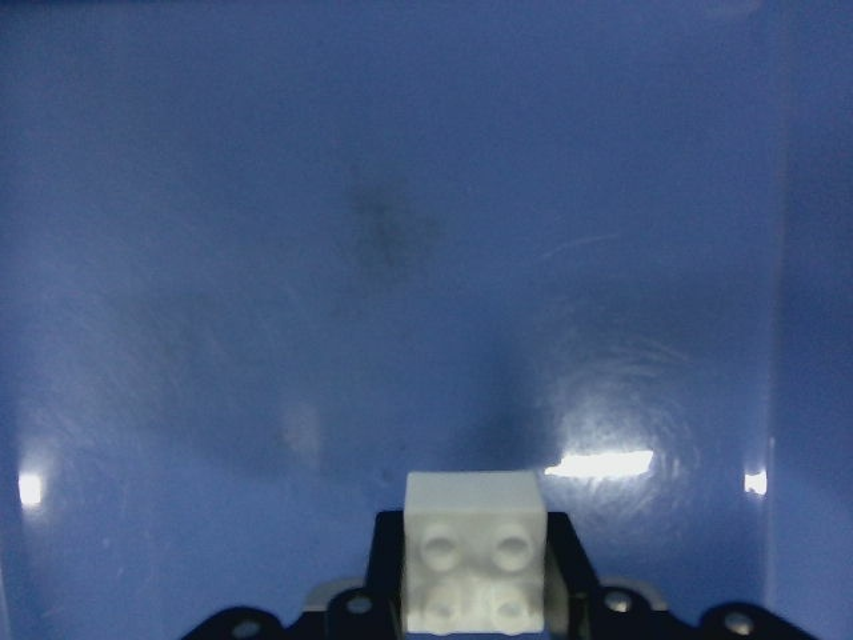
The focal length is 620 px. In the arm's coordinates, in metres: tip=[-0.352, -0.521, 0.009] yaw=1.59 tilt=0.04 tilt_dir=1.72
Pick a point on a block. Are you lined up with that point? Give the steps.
Block: at (475, 526)
Where the gripper would land: (477, 544)
Offset right in the picture ≈ -0.002 m
Offset up in the picture ≈ 0.011 m
Picture right, in the arm's axes = (cos(yaw), sin(yaw)) = (cos(1.59), sin(1.59)) = (-0.019, 1.000)
Picture up, in the arm's axes = (-sin(yaw), cos(yaw)) = (-1.000, -0.019)
Move = offset right × picture right + offset up × picture up = -0.002 × (-0.019, 1.000) + 0.011 × (-1.000, -0.019) = (-0.011, -0.002) m
Target = tip + move = (-0.352, -0.521) + (-0.011, -0.002) = (-0.363, -0.523) m
Length of the move = √((-0.011)² + (-0.002)²) = 0.011 m
Lined up (within 0.02 m)? 0.011 < 0.02, so yes
